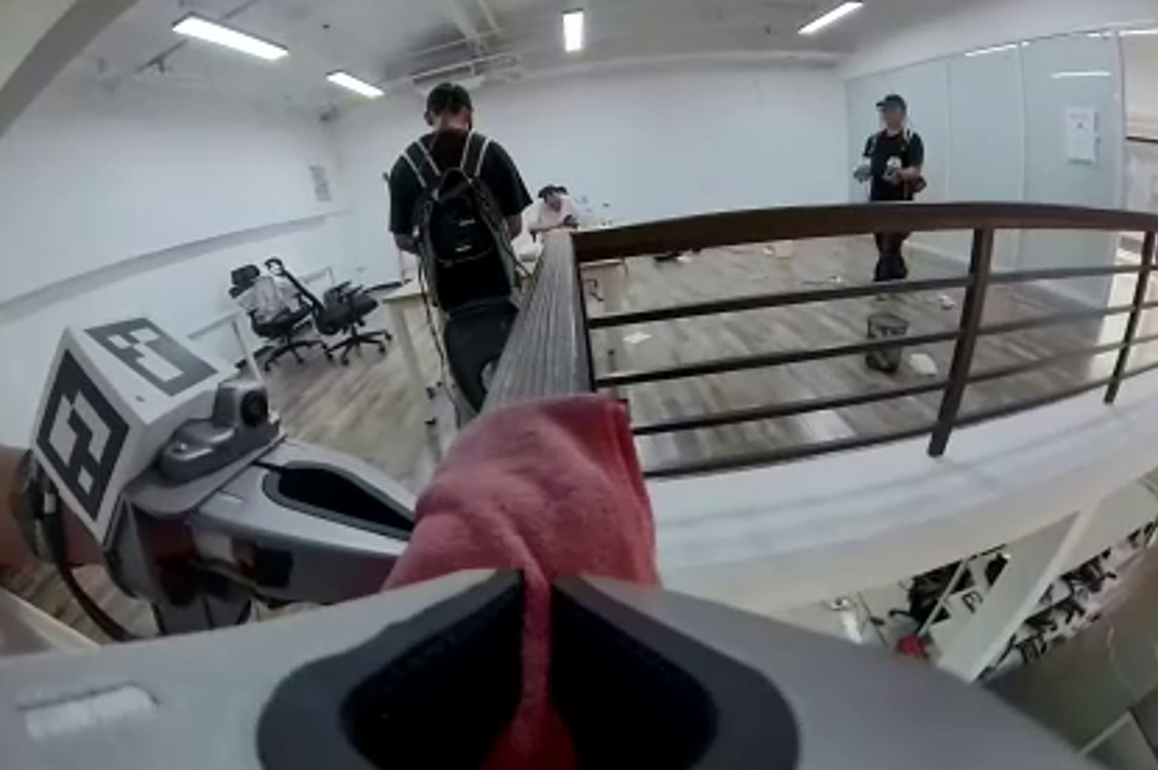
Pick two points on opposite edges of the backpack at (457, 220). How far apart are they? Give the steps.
Real size ≈ 43.8 cm
Endpoints: (446, 170), (477, 303)
Apparent size = √((477 − 446)² + (303 − 170)²) = 137 px
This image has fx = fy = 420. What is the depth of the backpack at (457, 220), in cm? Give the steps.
Distance from the camera = focal length × real size / apparent size = 420 × 43.8 / 137 = 134.3 cm
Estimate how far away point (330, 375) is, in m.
3.284
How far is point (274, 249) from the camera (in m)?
4.439
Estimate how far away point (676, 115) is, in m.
5.089
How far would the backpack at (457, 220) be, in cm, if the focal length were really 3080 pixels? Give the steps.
Distance from the camera = focal length × real size / apparent size = 3080 × 43.8 / 137 = 984.7 cm
